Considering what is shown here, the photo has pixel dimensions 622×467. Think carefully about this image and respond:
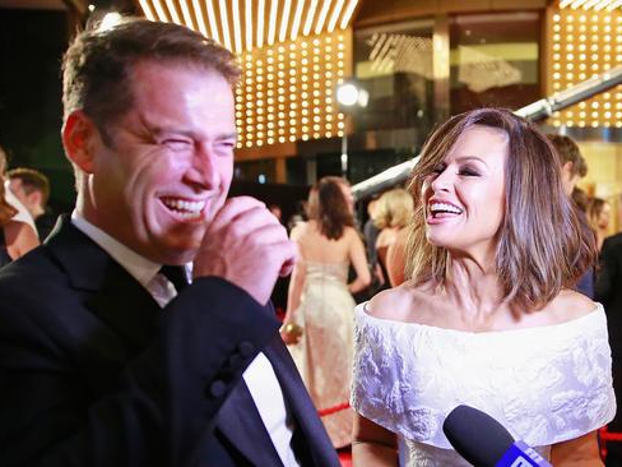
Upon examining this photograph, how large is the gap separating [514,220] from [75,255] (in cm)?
104

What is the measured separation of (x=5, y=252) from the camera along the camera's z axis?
3.42m

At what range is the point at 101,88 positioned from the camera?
0.93 meters

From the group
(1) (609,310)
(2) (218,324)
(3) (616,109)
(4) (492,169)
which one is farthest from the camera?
(3) (616,109)

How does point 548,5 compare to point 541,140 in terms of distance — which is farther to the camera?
point 548,5

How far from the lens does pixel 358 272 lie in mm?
5130

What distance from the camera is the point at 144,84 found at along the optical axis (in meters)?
0.91

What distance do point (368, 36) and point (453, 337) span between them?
478 inches

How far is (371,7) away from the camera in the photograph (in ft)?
43.0

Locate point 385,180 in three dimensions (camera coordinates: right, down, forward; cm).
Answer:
(67, -48, 684)

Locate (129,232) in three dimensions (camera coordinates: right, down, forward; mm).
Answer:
(-226, -1, 945)

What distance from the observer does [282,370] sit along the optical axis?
1126 millimetres

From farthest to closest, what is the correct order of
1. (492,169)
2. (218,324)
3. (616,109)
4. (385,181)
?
1. (616,109)
2. (385,181)
3. (492,169)
4. (218,324)

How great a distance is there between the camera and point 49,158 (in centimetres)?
940

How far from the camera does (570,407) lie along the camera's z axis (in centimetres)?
167

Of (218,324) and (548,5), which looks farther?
(548,5)

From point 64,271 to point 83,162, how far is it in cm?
14

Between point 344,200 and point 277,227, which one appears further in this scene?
point 344,200

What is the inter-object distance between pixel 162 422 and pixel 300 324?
13.8 ft

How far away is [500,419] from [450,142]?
0.62m

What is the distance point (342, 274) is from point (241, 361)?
4.22 m

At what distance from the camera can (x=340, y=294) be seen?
16.3ft

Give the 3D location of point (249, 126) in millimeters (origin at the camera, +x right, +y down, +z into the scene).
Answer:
(-203, -350, 2495)
